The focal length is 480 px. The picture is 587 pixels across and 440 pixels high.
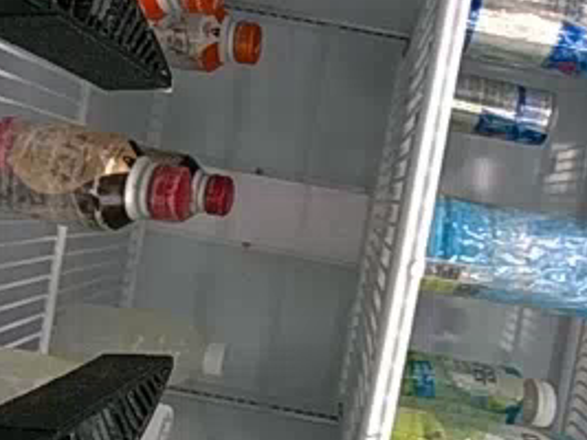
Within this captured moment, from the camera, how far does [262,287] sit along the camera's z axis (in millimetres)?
610

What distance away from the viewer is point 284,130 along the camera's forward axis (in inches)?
23.58

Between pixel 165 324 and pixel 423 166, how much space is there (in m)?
0.328

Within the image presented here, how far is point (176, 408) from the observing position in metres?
0.571

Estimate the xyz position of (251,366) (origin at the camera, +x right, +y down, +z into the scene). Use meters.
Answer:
(-0.051, 0.185, 0.613)

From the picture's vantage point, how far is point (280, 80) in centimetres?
59.6

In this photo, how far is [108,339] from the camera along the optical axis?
0.456 metres

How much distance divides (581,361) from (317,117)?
1.439 ft

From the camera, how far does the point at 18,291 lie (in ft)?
1.329

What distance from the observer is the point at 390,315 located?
0.244 m

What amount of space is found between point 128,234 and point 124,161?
30.4cm

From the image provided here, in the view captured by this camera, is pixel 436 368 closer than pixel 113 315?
Yes

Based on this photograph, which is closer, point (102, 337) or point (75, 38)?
point (75, 38)

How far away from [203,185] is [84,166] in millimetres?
135

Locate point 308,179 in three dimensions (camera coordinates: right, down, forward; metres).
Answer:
(0.021, -0.051, 0.599)

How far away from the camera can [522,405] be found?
16.08 inches

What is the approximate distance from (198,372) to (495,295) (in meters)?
0.297

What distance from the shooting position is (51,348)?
45.4 centimetres

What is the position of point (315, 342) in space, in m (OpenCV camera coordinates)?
(0.029, 0.154, 0.603)

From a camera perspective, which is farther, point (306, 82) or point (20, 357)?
point (306, 82)

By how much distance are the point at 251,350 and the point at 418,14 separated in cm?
44.0

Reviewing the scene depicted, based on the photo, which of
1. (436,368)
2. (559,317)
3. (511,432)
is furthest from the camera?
(559,317)

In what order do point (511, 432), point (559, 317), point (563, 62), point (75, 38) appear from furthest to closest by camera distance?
point (559, 317), point (511, 432), point (563, 62), point (75, 38)
